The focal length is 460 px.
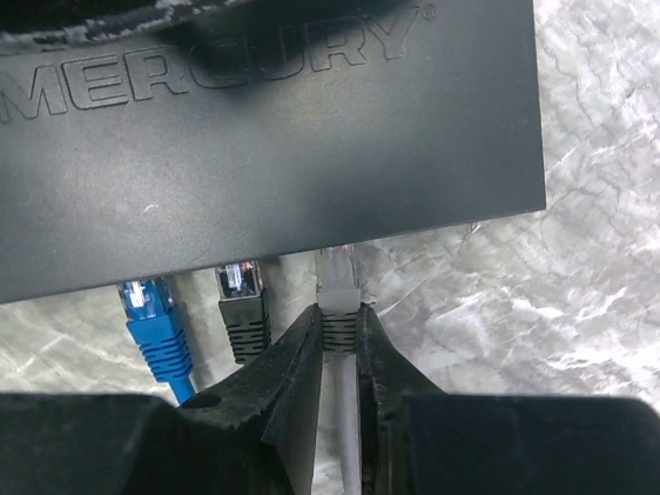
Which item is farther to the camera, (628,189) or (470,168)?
(628,189)

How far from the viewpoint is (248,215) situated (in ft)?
0.399

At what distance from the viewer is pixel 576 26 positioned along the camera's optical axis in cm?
13.7

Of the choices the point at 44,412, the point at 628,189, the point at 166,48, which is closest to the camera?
the point at 44,412

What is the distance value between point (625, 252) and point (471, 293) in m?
0.055

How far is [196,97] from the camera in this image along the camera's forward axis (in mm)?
115

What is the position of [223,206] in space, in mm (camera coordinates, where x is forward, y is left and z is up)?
(121, 27, 11)

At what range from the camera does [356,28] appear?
112mm

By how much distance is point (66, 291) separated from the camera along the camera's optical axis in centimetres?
12.5

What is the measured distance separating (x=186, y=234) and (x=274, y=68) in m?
0.047

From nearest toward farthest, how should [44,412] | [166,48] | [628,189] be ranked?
[44,412] < [166,48] < [628,189]

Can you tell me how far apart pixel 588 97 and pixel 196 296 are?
0.140 metres

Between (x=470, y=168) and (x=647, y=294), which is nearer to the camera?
(x=470, y=168)

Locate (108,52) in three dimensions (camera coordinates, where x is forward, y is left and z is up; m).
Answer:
(0.112, 0.052, 0.046)

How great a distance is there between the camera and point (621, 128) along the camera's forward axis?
0.143m

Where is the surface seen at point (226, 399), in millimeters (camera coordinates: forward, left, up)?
(74, 17, -24)

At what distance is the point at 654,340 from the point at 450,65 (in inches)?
4.95

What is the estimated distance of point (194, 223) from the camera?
4.80 inches

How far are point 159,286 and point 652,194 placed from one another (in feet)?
0.528

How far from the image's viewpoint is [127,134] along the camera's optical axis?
4.57 inches

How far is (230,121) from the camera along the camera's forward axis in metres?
0.116

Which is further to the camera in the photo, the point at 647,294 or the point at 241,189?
the point at 647,294

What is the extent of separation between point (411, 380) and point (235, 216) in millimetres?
63
